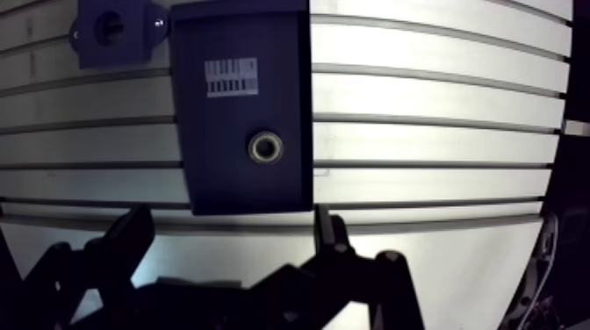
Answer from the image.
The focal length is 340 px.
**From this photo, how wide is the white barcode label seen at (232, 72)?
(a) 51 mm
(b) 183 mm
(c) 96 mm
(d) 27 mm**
(a)

